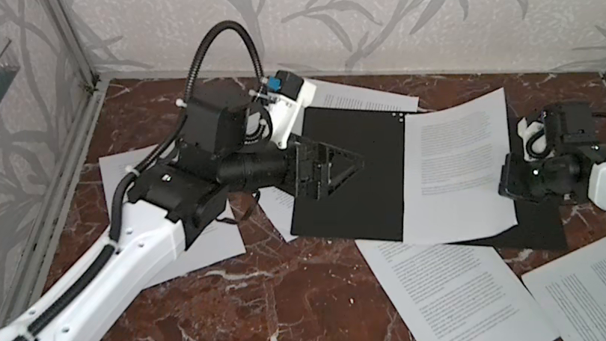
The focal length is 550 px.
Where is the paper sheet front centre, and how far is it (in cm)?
(473, 316), 89.8 cm
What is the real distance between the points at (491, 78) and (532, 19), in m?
0.150
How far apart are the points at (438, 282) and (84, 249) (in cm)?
62.0
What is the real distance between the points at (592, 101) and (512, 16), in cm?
26.7
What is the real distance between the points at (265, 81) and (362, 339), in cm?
46.4
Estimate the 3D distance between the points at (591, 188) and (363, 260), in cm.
41.8
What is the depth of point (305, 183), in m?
0.662
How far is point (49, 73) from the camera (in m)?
1.126
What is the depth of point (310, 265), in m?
0.953
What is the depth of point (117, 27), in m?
1.171
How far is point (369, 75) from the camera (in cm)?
125.8
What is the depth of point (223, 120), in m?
0.585
